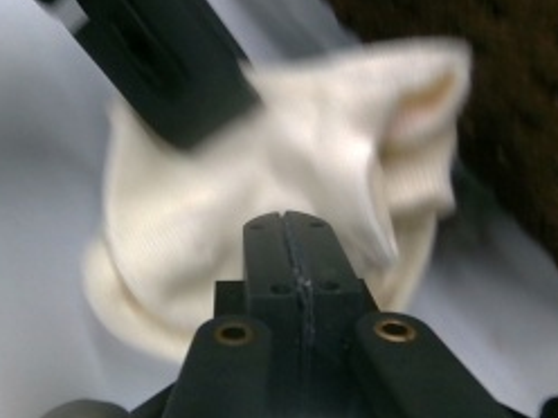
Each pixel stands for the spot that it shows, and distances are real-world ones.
Measure how far the point at (340, 304) and the point at (295, 362) are from each other. Round it. -> 1 centimeter
Tell me how far into the scene the point at (100, 201) sits, measured from the camera. Round it. -> 15 centimeters
depth of the point at (302, 19)
Round it. -> 20 centimeters
